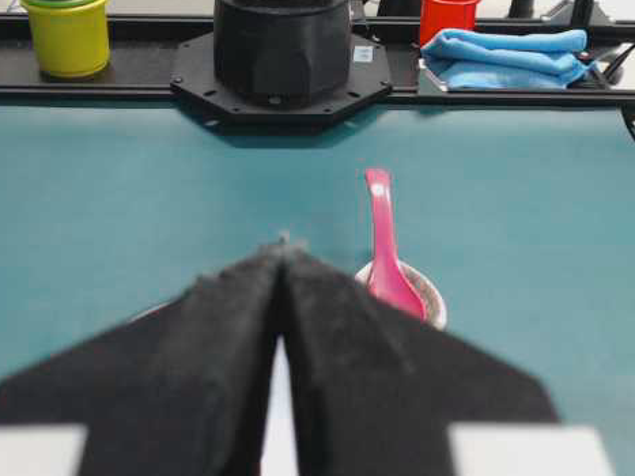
Q: How far from the camera would you say the red cup at x=449, y=8 is, in centimetres? Format: JSON
A: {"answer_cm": 89.8}
Q: Tell me the distance from the camera to the spot at pixel x=142, y=271. (Unit: centimetres) Format: JSON
A: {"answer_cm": 59.2}
Q: What distance is the blue cloth at x=507, y=59 from the camera at, in centimetres? Format: JSON
A: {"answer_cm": 87.8}
Q: Compared with the spot at pixel x=161, y=395, is the spot at pixel x=343, y=153 farther from the camera? Format: JSON
A: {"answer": true}
